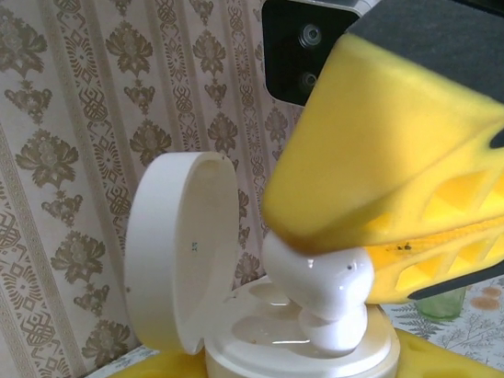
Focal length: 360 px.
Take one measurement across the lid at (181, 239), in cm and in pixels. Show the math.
Actual size ≈ 3.5 cm
Edges: (176, 351), (186, 152)
Size in pixels = sqrt((186 - 176)^2 + (351 - 152)^2) = 199 px
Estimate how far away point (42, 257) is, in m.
0.458
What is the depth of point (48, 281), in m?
0.464
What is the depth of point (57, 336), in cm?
47.6
